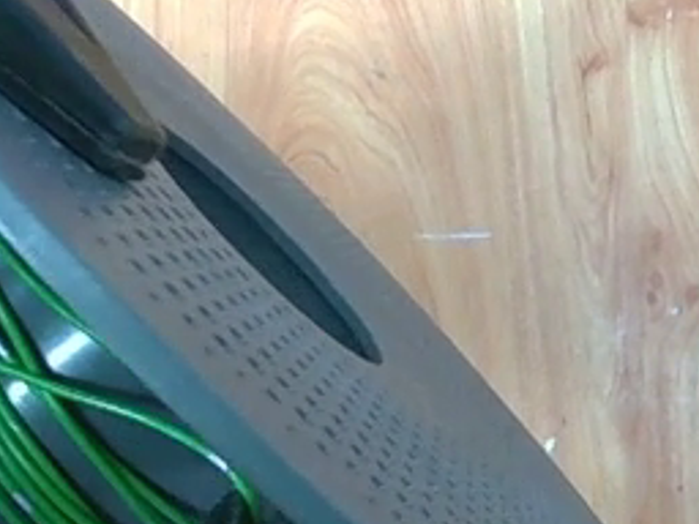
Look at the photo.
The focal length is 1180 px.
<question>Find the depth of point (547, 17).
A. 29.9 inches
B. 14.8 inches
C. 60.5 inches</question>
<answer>B</answer>
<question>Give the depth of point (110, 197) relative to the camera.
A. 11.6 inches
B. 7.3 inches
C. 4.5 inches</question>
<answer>C</answer>
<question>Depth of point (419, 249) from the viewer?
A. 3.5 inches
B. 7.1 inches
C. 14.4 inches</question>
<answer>C</answer>
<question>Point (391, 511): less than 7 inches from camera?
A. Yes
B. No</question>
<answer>A</answer>
